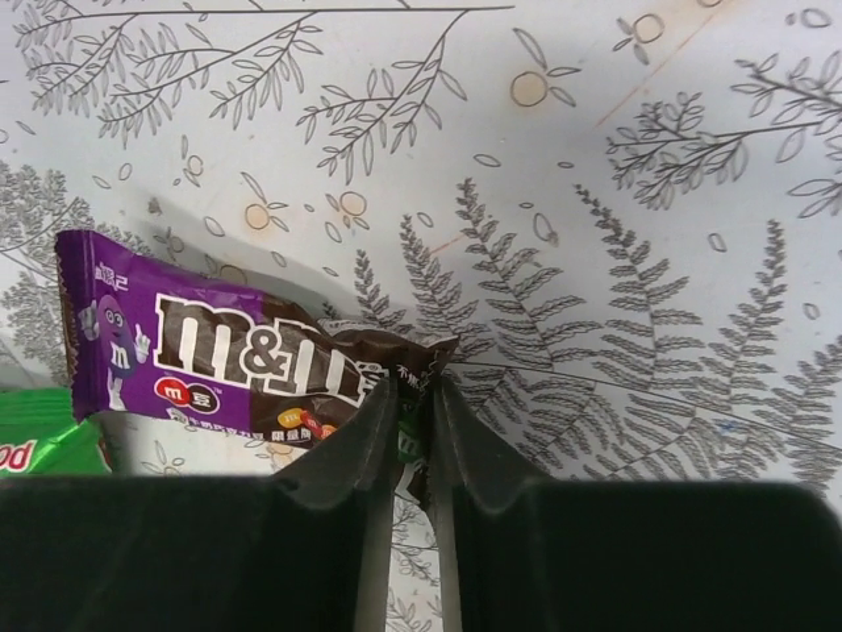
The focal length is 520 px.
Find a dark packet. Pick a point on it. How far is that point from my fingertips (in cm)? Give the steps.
Where the fingertips would meet: at (416, 388), depth ~ 14.9 cm
Dark packet: at (165, 341), depth ~ 15.1 cm
Forward = object depth - fingertip depth = 15.1 - 14.9 = 0.2 cm
Right of the fingertips ~ -7.4 cm
Down from the fingertips ~ -1.3 cm
Total distance = sqrt(forward**2 + right**2 + down**2) = sqrt(0.2**2 + (-7.4)**2 + (-1.3)**2) = 7.5 cm
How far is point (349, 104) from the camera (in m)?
0.139
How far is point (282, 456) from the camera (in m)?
0.186
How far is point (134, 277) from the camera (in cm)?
14.7
